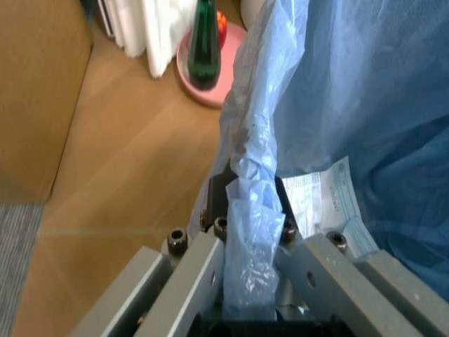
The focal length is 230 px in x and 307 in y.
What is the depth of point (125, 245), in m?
0.402
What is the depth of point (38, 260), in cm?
37.9
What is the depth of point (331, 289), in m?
0.069
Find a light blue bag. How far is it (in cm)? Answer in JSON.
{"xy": [340, 78], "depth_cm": 18.1}
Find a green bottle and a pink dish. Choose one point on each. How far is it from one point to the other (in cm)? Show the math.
Green bottle: at (203, 64), depth ≈ 49.7 cm
Pink dish: at (212, 97), depth ≈ 52.1 cm
Difference in the image plane ≈ 5.3 cm
Depth difference = 52.1 - 49.7 = 2.4 cm
Straight-line distance = √(difference in the image plane² + depth difference²) = √(5.3² + 2.4²) = 5.8 cm
